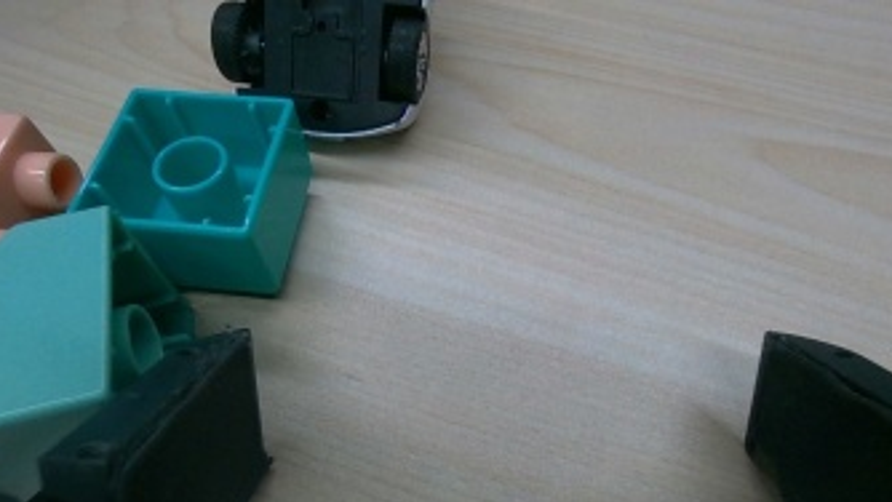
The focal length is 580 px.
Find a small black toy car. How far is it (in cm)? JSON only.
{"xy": [335, 54], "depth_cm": 11.7}
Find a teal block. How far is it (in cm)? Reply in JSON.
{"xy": [201, 172], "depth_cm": 10.9}
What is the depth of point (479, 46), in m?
0.151
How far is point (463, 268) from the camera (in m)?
0.119
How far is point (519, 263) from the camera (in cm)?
11.9
